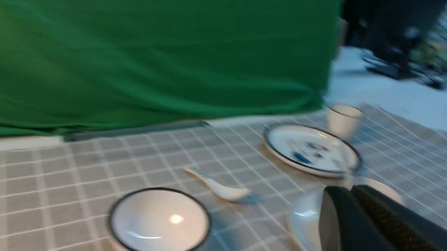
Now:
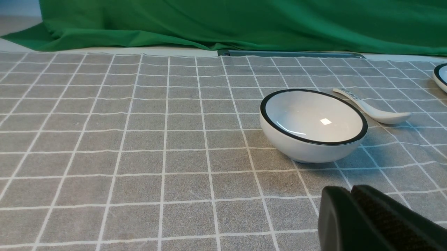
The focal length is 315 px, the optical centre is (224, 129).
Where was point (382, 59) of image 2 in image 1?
[224, 125]
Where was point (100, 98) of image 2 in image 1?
out of view
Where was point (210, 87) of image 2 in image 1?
[55, 188]
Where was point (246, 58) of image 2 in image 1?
[94, 142]
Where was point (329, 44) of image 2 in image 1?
[178, 116]
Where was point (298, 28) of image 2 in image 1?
[146, 105]
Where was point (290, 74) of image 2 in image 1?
[141, 156]
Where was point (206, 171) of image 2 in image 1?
out of view
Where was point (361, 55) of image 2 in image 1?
[206, 122]
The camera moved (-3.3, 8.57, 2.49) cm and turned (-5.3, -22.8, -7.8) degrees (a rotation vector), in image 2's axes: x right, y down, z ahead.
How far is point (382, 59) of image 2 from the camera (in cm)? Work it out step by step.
In image 1: (224, 125)
Lens distortion: small
Corrected for the turn = (224, 125) rotated by (5.3, 22.8, 7.8) degrees = (359, 103)
Parallax in y = 103 − 59 = 44 px
Pixels from centre = 103 − 129 = -26 px
Depth = (focal length × move down − pixels from centre × move ahead) / parallax = (315 × 8.57 − (-26) × 2.49) / 44 = (2699.55 − (-64.74)) / 44 = 2764.29 / 44 = 62.8 cm
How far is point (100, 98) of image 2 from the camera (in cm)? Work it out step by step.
In image 1: out of view, so can't triangulate
Depth ≈ 44.8 cm
